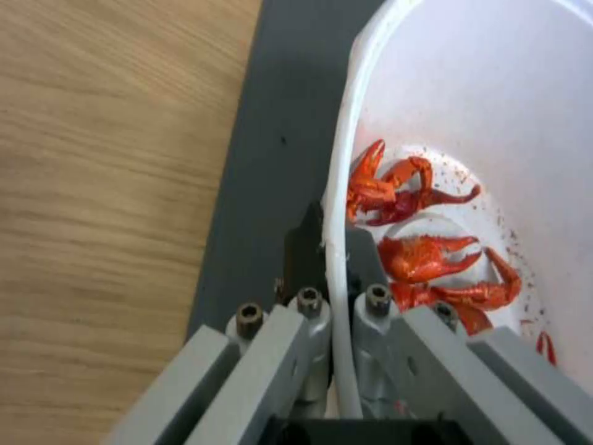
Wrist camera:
[request] What depth does the camera see the bowl near (x=495, y=112) at? Tell me briefly.
[reply] Estimated at 0.193 m.
[request] What is the Euclidean distance between point (x=369, y=165) and the bowl near (x=495, y=112)? Tell me briefly.
[reply] I'd say 0.090 m.
[request] From the camera's point of view, which is nearer: point (x=160, y=38) or point (x=462, y=377)? Tell me briefly.
[reply] The nearer one is point (x=462, y=377).
[request] Could you estimate how far point (x=369, y=165) is from the camera? Tell me briefly.
[reply] 0.183 m.
[request] Check whether point (x=545, y=272) lies at a greater depth than point (x=308, y=292).
[reply] Yes
[request] What is the direct line distance between point (x=545, y=272) and point (x=462, y=377)? Tell me briefly.
[reply] Roughly 0.187 m.
[request] Looking at this photo, is point (x=138, y=298) or point (x=241, y=88) farther from where the picture was taken? Tell me briefly.
[reply] That would be point (x=241, y=88).
[request] Checking: how far is point (x=160, y=38) from point (x=138, y=298)? Tell me briefly.
[reply] 0.124 m or so.
